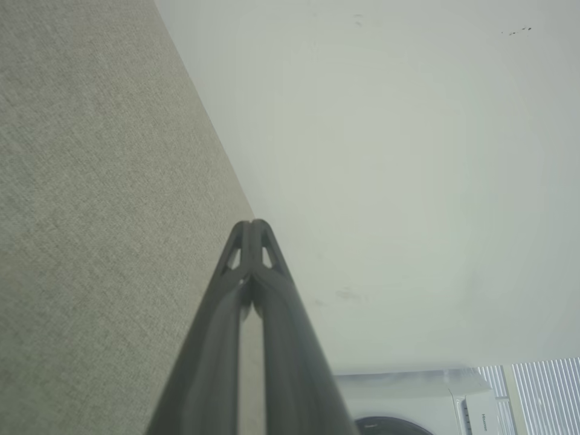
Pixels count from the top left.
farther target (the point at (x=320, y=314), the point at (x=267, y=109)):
The point at (x=320, y=314).
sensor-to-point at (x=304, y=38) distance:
521 millimetres.
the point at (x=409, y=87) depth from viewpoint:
583 millimetres.
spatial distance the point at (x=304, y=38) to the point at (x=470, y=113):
374 millimetres.
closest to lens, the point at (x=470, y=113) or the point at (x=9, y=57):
The point at (x=9, y=57).
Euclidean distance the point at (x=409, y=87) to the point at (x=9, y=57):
610 millimetres.
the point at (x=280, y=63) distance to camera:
543 millimetres.
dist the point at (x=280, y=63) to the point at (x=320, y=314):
796 millimetres.
